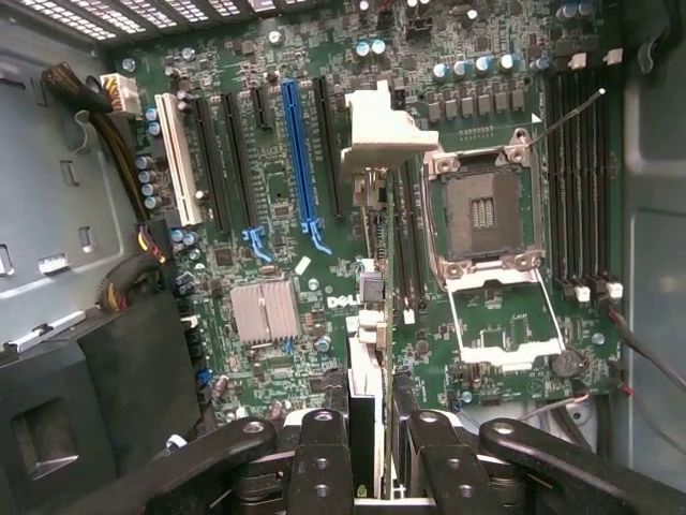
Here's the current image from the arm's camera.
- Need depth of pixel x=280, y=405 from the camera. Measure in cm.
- Looks like 32.4 centimeters.
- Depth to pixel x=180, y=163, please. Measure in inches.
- Pixel x=180, y=163 sits about 10.9 inches away.
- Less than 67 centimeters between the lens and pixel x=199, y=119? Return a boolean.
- true
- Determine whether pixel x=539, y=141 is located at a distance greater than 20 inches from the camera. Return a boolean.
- false
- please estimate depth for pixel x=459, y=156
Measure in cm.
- The depth is 27.4 centimeters.
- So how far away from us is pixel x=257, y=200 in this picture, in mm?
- Approximately 292 millimeters.
